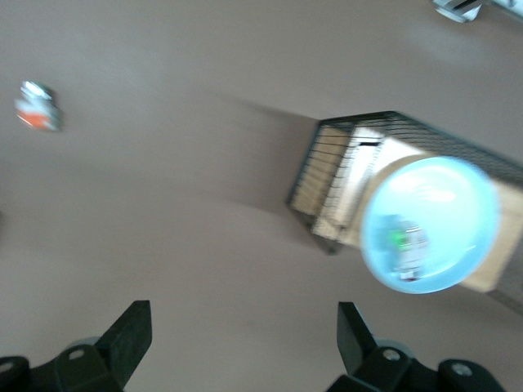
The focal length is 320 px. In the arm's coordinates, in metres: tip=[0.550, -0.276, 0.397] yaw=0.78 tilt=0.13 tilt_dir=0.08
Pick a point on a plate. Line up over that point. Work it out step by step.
Plate: pixel (446, 205)
Spot straight below the gripper: (235, 196)
Gap right in the picture ≈ 0.281 m
Gap up in the picture ≈ 0.003 m
Picture right, in the arm's axes = (cos(yaw), sin(yaw)) = (cos(0.78), sin(0.78)) = (0.711, 0.703)
Picture up, in the arm's axes = (-sin(yaw), cos(yaw)) = (-0.703, 0.711)
Move = gap right × picture right + gap up × picture up = 0.281 × (0.711, 0.703) + 0.003 × (-0.703, 0.711) = (0.198, 0.200) m
Target = tip + move = (0.550, -0.276) + (0.198, 0.200) = (0.748, -0.076) m
Distance to move = √(0.198² + 0.200²) = 0.281 m
Lined up before the move (within 0.02 m)? 0.281 ≥ 0.02, so no
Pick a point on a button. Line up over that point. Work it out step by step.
Button: pixel (406, 249)
Spot straight below the gripper: (235, 196)
Gap right in the picture ≈ 0.212 m
Gap up in the picture ≈ -0.046 m
Picture right, in the arm's axes = (cos(yaw), sin(yaw)) = (cos(0.78), sin(0.78)) = (0.711, 0.703)
Picture up, in the arm's axes = (-sin(yaw), cos(yaw)) = (-0.703, 0.711)
Move = gap right × picture right + gap up × picture up = 0.212 × (0.711, 0.703) + (-0.046) × (-0.703, 0.711) = (0.183, 0.116) m
Target = tip + move = (0.550, -0.276) + (0.183, 0.116) = (0.733, -0.160) m
Distance to move = √(0.183² + 0.116²) = 0.217 m
Lined up before the move (within 0.02 m)? 0.217 ≥ 0.02, so no
